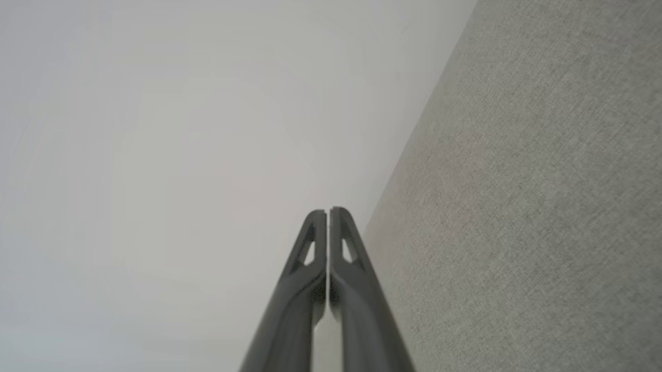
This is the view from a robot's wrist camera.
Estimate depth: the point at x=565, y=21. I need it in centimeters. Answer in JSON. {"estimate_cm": 20.4}
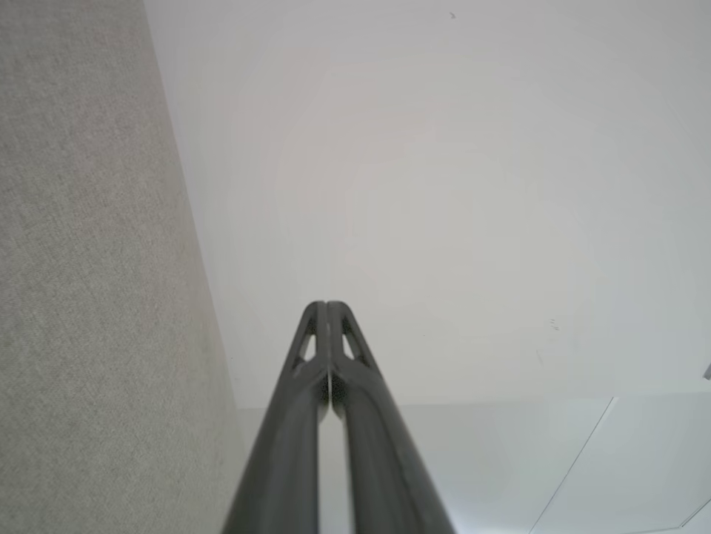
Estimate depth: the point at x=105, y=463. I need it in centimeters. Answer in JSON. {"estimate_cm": 21.8}
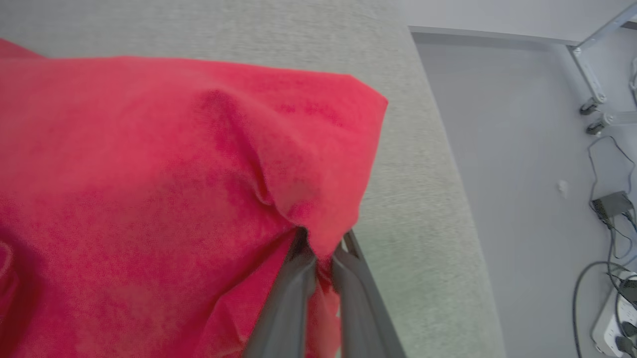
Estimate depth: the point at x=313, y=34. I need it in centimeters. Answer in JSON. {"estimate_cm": 21.1}
